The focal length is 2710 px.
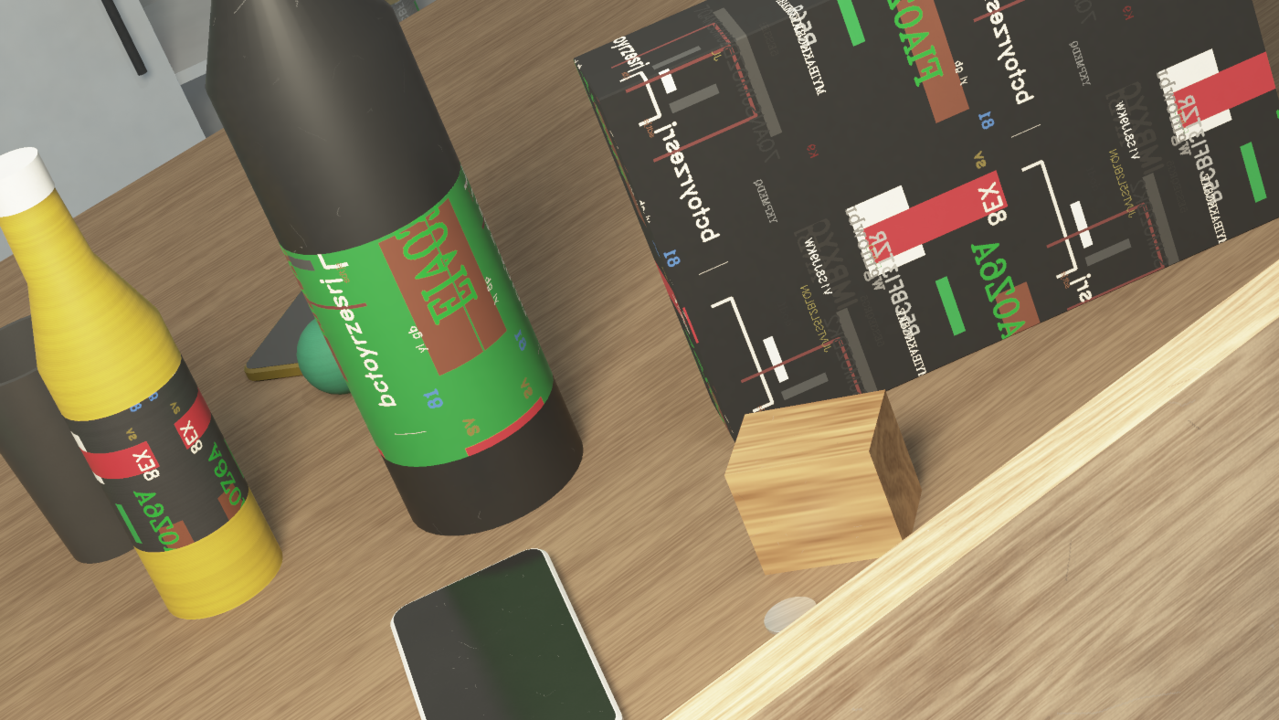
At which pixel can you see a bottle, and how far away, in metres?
(134, 408), 1.210 metres

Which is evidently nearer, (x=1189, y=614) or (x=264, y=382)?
(x=1189, y=614)

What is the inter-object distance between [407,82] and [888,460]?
0.262 meters

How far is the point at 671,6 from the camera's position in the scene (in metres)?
1.700

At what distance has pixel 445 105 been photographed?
1.694 metres

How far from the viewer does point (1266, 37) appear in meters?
1.381

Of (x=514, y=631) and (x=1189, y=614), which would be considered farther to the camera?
(x=514, y=631)

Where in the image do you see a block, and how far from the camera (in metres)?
(823, 482), 1.098 metres

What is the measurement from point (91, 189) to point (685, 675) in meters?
1.932

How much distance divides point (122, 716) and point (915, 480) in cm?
37.2

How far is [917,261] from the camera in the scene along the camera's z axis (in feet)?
3.925

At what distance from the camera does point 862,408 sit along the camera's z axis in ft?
3.652

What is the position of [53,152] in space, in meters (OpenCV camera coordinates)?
(-0.620, -0.220, 2.873)

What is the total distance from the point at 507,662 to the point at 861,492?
16.5 cm

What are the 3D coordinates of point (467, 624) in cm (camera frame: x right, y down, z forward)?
(-7.4, 11.3, 116.5)

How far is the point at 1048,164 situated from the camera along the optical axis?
1190 mm

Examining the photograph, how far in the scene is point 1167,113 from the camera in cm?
119.3

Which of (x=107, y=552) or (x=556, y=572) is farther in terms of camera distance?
(x=107, y=552)

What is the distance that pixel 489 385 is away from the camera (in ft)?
3.976
